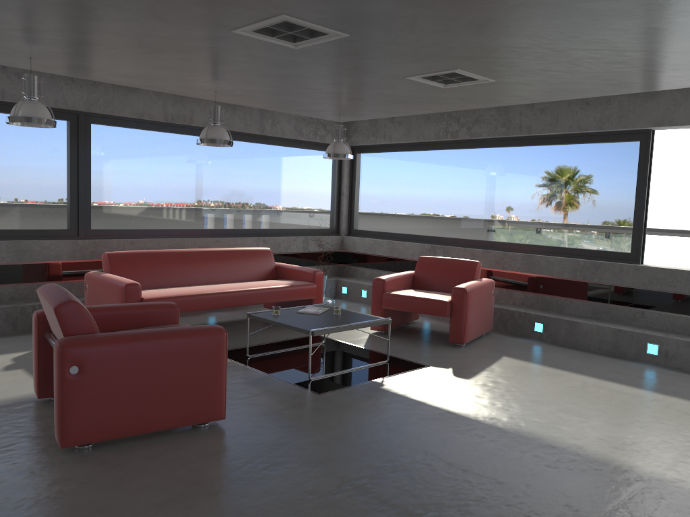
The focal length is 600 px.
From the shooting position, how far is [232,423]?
13.3ft

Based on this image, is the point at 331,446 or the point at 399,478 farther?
the point at 331,446

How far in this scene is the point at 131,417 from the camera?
3.65m

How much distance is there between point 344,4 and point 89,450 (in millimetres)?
2996

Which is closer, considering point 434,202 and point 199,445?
point 199,445

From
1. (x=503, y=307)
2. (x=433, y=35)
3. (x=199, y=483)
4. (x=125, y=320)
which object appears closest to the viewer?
(x=199, y=483)

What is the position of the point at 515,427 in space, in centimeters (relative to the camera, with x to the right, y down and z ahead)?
(119, 119, 419)

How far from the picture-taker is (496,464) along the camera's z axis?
11.8 ft

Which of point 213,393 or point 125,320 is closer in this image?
point 213,393

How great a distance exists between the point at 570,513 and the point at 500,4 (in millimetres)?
2713

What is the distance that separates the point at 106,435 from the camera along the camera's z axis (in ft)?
11.8

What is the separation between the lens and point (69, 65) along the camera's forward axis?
5.31 metres

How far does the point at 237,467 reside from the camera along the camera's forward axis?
11.2 feet

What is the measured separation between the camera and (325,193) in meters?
9.81

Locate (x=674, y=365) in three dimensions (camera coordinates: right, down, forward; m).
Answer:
(3.31, 1.07, 5.99)

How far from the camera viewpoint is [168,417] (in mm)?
3783

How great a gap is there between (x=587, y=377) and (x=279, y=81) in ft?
13.1

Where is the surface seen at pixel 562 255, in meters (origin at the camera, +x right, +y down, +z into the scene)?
(2.67, -0.04, 7.32)

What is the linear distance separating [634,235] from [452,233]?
2527mm

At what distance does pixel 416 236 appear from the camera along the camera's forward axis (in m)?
9.00

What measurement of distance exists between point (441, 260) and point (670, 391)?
3017mm

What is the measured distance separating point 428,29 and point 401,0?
56cm

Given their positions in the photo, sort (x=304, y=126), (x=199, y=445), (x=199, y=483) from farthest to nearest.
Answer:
(x=304, y=126) → (x=199, y=445) → (x=199, y=483)
